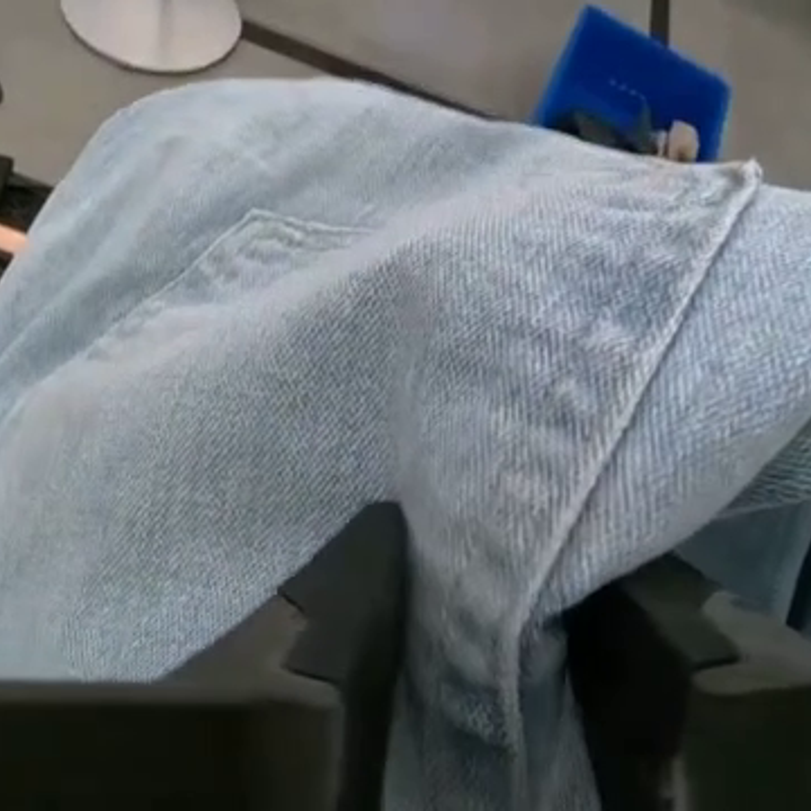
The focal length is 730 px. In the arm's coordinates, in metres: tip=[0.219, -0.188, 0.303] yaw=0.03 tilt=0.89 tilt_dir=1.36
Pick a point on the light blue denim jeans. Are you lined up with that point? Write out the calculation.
Light blue denim jeans: pixel (408, 339)
Going straight down, the gripper lands at: (463, 532)
Error right in the picture ≈ -0.012 m
Error up in the picture ≈ 0.023 m
Picture right, in the arm's axes = (cos(yaw), sin(yaw)) = (cos(0.03), sin(0.03)) = (1.000, 0.030)
Picture up, in the arm's axes = (-sin(yaw), cos(yaw)) = (-0.030, 1.000)
Move = error right * picture right + error up * picture up = -0.012 * (1.000, 0.030) + 0.023 * (-0.030, 1.000) = (-0.013, 0.023) m
Goal = tip + move = (0.219, -0.188) + (-0.013, 0.023) = (0.206, -0.165) m
Distance to move = sqrt((-0.013)^2 + 0.023^2) = 0.026 m
Lined up (within 0.02 m)? 0.026 >= 0.02, so no
